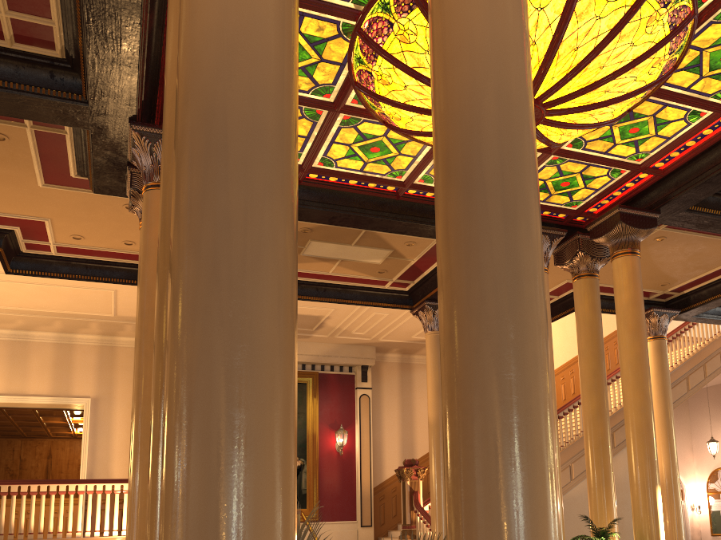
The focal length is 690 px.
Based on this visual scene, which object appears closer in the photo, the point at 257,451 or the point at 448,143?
the point at 257,451

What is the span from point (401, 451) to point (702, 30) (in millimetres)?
12184

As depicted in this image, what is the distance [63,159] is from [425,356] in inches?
434

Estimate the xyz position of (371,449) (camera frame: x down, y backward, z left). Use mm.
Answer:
(4180, -15878, -300)

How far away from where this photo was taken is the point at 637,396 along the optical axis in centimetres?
806

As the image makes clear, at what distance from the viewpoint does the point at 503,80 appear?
2.37 metres

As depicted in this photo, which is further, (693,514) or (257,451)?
(693,514)

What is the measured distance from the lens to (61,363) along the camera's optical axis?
14.8 meters

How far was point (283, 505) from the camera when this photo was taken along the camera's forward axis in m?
1.71

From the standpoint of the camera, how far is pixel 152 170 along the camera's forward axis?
7041mm

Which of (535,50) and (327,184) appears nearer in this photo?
(535,50)

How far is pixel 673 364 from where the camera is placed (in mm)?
16231

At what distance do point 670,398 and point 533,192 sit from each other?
11474 millimetres

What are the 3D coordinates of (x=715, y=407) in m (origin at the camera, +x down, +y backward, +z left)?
(3.82, -18.82, -10.17)

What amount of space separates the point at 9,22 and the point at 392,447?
40.9ft

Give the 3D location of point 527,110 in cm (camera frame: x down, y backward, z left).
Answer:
(-52, -239, -54)

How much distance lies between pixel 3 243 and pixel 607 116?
311 inches

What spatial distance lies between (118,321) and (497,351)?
13.3 meters

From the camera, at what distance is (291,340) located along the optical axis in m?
1.90

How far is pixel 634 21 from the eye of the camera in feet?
18.6

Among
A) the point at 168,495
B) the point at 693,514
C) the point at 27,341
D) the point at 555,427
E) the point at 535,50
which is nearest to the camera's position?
the point at 168,495

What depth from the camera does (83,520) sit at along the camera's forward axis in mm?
13715

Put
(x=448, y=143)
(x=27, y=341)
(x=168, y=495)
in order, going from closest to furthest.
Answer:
(x=168, y=495), (x=448, y=143), (x=27, y=341)
